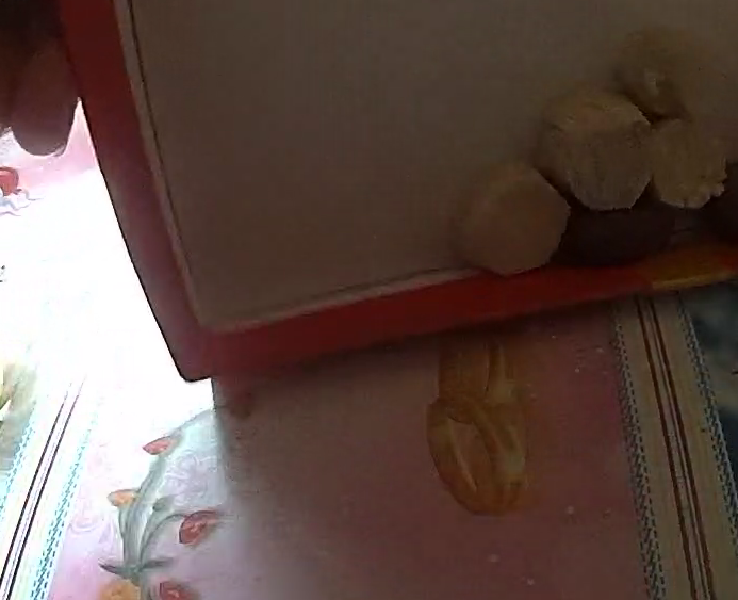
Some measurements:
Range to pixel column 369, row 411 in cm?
About 14.7 cm
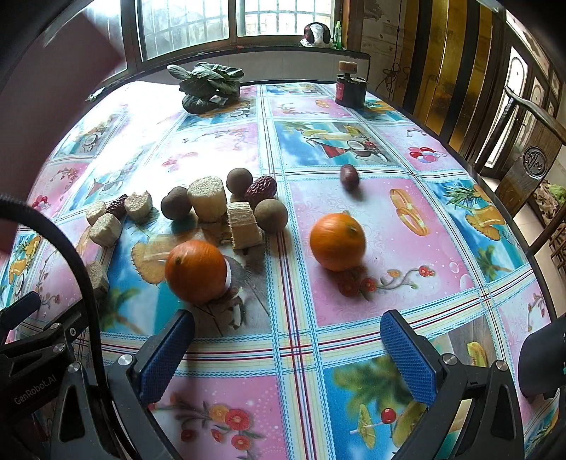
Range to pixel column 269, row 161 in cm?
About 20.2 cm
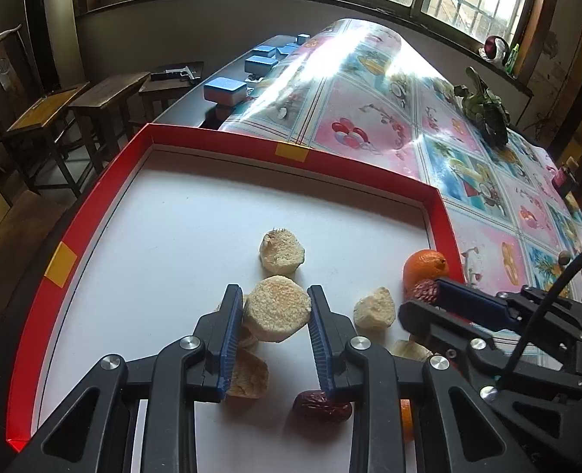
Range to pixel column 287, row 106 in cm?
About 26.0 cm
